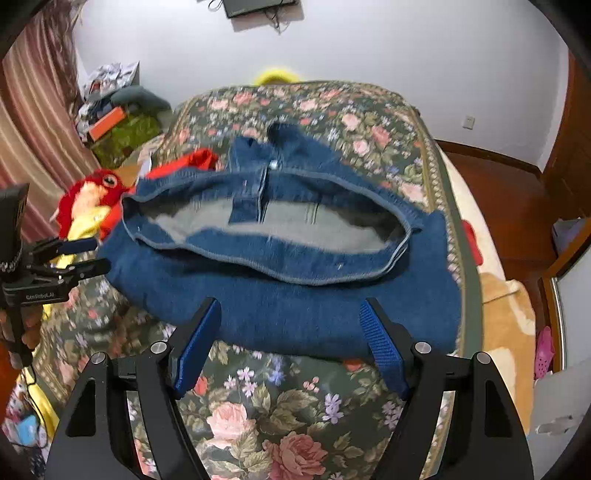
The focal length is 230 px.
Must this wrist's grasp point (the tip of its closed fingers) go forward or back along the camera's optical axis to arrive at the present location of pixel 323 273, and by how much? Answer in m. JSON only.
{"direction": "forward", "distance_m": 0.089}

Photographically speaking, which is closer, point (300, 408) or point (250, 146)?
point (300, 408)

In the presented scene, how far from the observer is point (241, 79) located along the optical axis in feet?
3.729

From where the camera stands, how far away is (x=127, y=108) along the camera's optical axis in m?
1.047

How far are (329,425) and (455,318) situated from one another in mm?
147

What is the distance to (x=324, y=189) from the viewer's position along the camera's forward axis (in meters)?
0.274

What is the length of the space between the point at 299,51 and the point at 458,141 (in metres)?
1.186

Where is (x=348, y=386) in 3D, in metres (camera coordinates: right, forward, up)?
(0.057, 0.180, -0.134)

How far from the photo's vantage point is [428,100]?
3.237 feet

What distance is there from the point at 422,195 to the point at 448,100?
4.098 feet

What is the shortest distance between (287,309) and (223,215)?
166mm

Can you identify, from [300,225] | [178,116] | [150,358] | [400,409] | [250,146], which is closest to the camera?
[150,358]

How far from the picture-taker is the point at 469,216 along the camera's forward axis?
0.319 m

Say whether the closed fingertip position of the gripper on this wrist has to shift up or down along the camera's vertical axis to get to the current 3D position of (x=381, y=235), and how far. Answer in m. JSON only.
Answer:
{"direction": "up", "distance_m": 0.047}

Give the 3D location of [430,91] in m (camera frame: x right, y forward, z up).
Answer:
(0.853, 0.929, 0.923)

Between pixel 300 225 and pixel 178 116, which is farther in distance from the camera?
pixel 178 116

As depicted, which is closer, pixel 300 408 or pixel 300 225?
pixel 300 408

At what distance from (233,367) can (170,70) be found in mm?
1776

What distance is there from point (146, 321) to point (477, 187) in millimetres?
1581

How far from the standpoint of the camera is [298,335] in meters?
0.191

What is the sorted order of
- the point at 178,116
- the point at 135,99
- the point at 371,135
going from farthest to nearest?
the point at 135,99
the point at 178,116
the point at 371,135

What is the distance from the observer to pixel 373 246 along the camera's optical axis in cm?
24.2

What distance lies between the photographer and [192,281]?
0.245 meters

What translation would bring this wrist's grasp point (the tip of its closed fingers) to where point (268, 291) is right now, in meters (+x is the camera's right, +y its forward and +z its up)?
(-0.021, 0.091, -0.009)

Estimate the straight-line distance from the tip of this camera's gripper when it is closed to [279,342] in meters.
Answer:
0.084

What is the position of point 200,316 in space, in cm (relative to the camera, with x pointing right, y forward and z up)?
(-3.9, 9.2, -3.1)

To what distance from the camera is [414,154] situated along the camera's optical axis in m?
0.400
